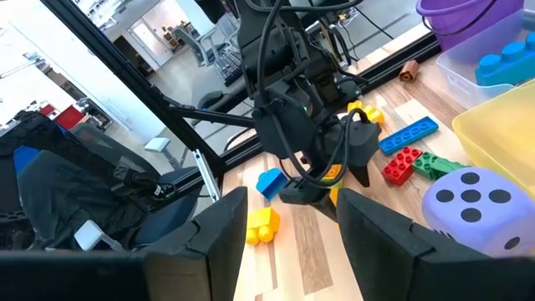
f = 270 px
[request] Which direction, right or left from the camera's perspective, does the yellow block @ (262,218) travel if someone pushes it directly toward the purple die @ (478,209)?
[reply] right
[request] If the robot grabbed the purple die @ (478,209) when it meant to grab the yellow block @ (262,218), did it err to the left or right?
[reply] right
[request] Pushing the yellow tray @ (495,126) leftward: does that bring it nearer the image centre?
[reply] yes
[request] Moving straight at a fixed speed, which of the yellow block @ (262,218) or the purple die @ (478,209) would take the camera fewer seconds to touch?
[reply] the purple die
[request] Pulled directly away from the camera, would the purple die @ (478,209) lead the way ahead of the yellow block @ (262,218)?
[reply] no
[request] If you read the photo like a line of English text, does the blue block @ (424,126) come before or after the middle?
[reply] after
